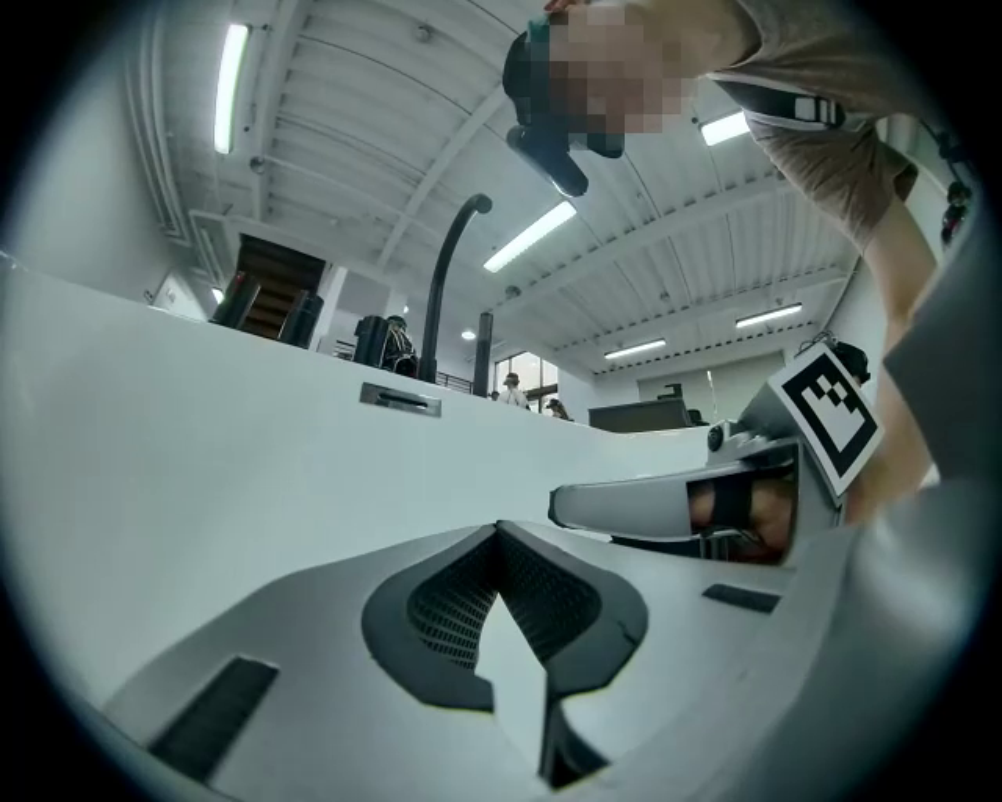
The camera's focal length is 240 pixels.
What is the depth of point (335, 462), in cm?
23.0
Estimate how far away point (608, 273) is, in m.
2.745
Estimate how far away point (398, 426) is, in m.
0.287
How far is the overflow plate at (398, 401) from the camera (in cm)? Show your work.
True size ≈ 10.9 cm
Edges: (361, 392), (441, 408)
Size in the image = √((441 − 361)² + (408 − 392)²) = 82 px
Distance = focal length × true size ÷ size in the image = 240 × 10.9 ÷ 82 = 31.9 cm
